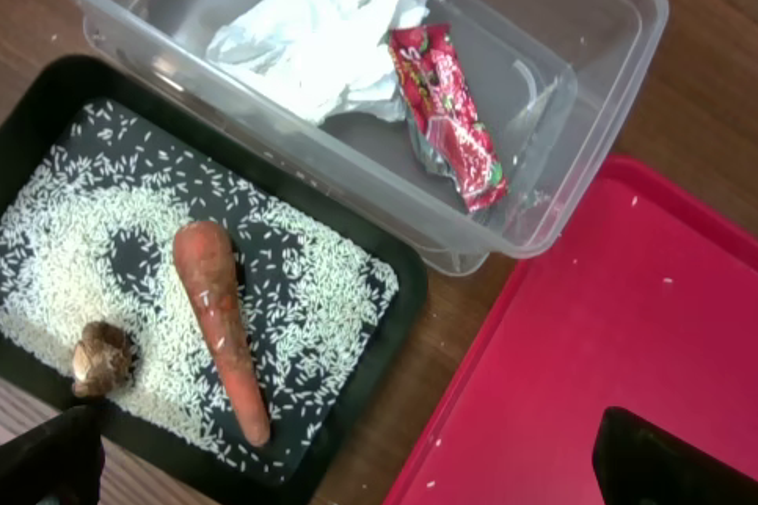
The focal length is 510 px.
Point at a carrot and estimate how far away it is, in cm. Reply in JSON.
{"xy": [203, 251], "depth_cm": 30.5}
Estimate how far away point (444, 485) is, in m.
0.343
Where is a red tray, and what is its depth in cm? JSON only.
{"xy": [659, 320], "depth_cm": 37.4}
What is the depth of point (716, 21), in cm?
41.3
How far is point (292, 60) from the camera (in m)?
0.337
